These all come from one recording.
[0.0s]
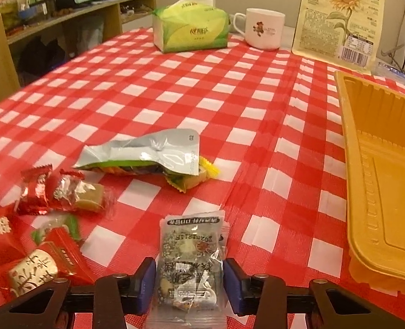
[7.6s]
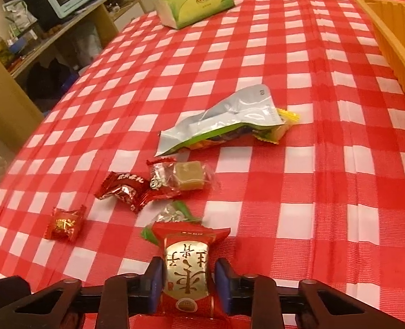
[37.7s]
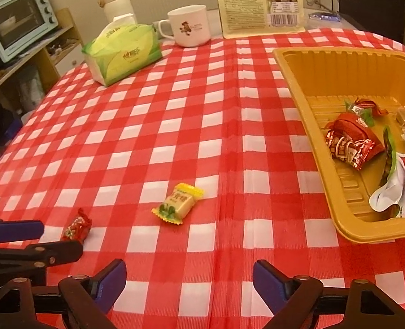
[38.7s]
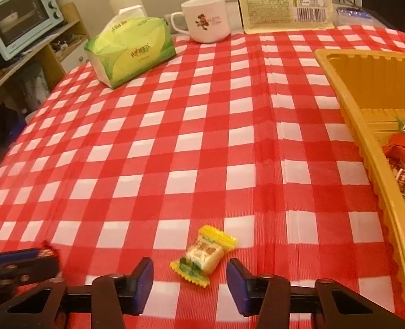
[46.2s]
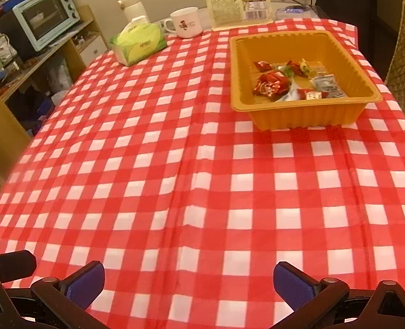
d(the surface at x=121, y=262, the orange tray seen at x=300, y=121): 0.316 m
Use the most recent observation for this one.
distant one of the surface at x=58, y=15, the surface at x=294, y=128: the surface at x=58, y=15
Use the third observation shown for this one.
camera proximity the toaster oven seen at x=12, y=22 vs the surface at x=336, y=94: the surface at x=336, y=94
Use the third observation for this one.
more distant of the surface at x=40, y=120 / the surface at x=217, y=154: the surface at x=40, y=120
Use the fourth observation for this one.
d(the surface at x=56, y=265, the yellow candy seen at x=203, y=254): 0.116 m
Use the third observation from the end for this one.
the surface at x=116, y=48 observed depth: 0.467 m
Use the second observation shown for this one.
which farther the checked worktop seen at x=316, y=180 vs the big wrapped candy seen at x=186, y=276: the checked worktop
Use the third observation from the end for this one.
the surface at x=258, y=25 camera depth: 0.545 m
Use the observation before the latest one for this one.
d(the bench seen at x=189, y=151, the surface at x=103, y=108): 0.197 m
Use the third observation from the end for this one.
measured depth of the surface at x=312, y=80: 0.333 m
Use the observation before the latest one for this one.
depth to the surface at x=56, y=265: 0.178 m
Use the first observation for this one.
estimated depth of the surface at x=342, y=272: 0.168 m
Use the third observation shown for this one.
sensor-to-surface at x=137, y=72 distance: 0.511 m
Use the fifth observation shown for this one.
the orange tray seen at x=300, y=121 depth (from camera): 0.381 m
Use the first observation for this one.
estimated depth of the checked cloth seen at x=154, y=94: 0.360 m
